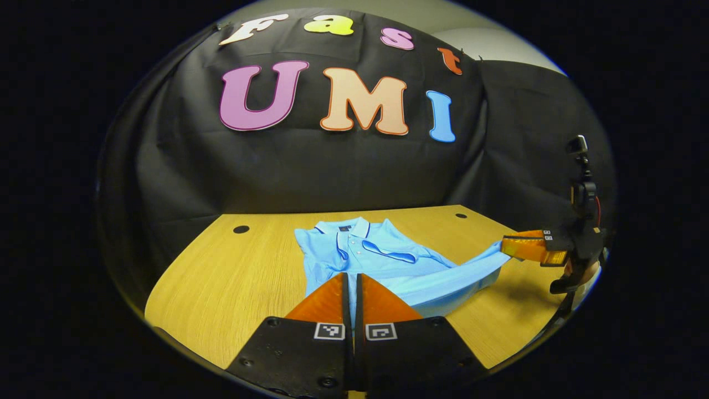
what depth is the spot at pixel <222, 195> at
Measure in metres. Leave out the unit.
0.49
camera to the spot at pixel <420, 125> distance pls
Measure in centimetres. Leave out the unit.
62
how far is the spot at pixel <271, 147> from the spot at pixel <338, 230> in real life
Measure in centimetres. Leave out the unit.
36
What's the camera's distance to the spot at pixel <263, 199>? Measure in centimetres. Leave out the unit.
54
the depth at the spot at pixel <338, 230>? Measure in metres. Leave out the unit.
0.48
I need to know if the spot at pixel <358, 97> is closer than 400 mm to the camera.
no
